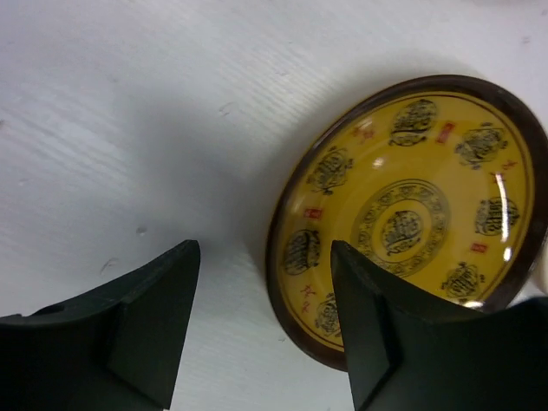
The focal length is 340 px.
measured distance the spot at pixel (x=381, y=234) to the brown-gold plate at (x=414, y=218) = 0.7 in
the spot at pixel (x=464, y=153) camera depth = 6.4 in
range to the brown-gold plate at (x=414, y=218) = 6.7 in
farther one between the spot at pixel (x=303, y=35) and the spot at pixel (x=284, y=313) = the spot at pixel (x=284, y=313)
the spot at pixel (x=381, y=234) distance from lens = 6.7 in
the spot at pixel (x=138, y=206) camera distance = 5.6 in
